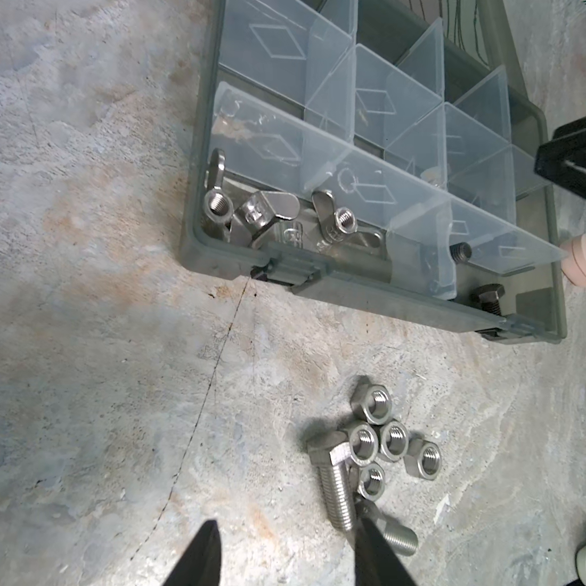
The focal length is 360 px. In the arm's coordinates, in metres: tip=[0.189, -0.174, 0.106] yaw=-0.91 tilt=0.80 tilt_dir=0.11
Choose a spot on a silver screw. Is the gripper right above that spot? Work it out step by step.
Silver screw: at (328, 449)
Spot straight below the gripper: (189, 473)
Error right in the image ≈ 0.073 m
Error up in the image ≈ 0.009 m
Image right, in the arm's axes = (cos(yaw), sin(yaw)) = (cos(-0.91), sin(-0.91)) = (0.614, -0.790)
Image up, in the arm's axes = (-sin(yaw), cos(yaw)) = (0.790, 0.614)
Move = error right × image right + error up × image up = 0.073 × (0.614, -0.790) + 0.009 × (0.790, 0.614) = (0.052, -0.052) m
Target = tip + move = (0.189, -0.174) + (0.052, -0.052) = (0.241, -0.226) m
Length of the move = √(0.052² + (-0.052)²) = 0.074 m
Lined up (within 0.02 m)? 0.074 ≥ 0.02, so no
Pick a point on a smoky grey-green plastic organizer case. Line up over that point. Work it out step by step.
Smoky grey-green plastic organizer case: at (346, 103)
Spot straight below the gripper: (189, 473)
Error right in the image ≈ 0.063 m
Error up in the image ≈ 0.182 m
Image right, in the arm's axes = (cos(yaw), sin(yaw)) = (cos(-0.91), sin(-0.91)) = (0.614, -0.790)
Image up, in the arm's axes = (-sin(yaw), cos(yaw)) = (0.790, 0.614)
Move = error right × image right + error up × image up = 0.063 × (0.614, -0.790) + 0.182 × (0.790, 0.614) = (0.182, 0.062) m
Target = tip + move = (0.189, -0.174) + (0.182, 0.062) = (0.371, -0.112) m
Length of the move = √(0.182² + 0.062²) = 0.192 m
Already lined up (within 0.02 m)? 0.192 ≥ 0.02, so no
